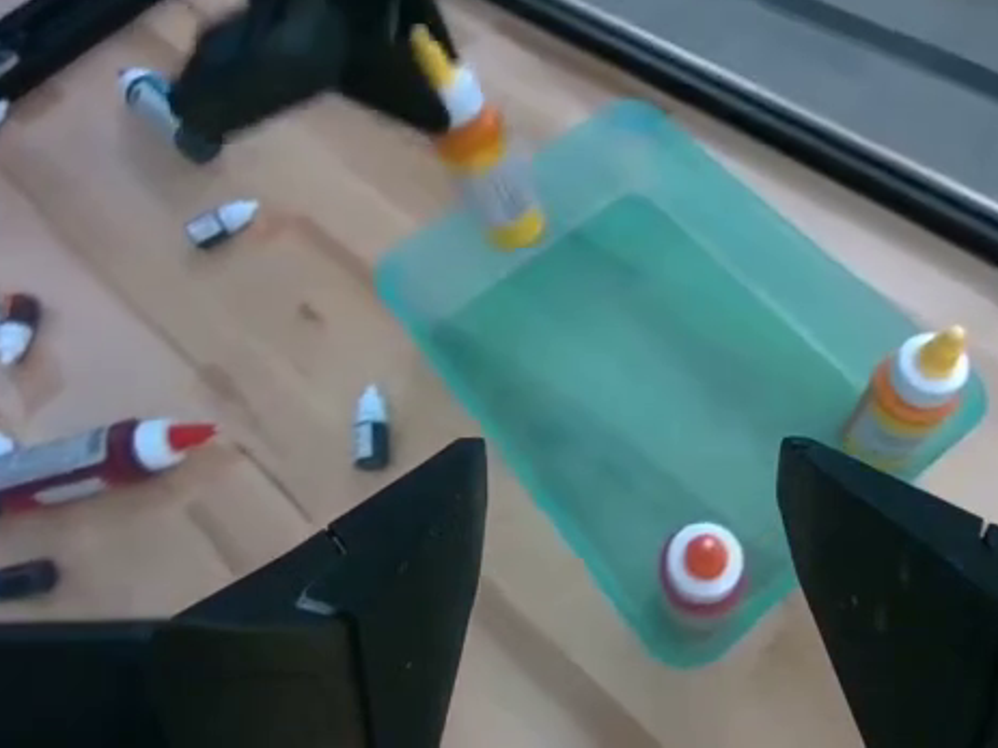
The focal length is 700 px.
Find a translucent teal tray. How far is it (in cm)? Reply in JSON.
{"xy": [658, 341], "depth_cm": 40.9}
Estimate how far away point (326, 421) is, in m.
0.408
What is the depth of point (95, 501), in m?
0.401
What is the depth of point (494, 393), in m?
0.405
